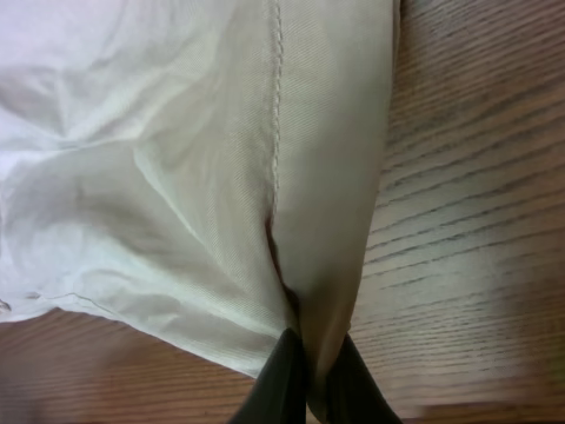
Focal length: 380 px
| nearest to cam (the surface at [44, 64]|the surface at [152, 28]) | surface at [152, 28] |
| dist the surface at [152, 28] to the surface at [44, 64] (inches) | 3.3 |
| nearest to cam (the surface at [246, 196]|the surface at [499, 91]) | surface at [499, 91] |
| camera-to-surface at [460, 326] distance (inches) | 8.4 |
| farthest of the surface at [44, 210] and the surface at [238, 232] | surface at [44, 210] |
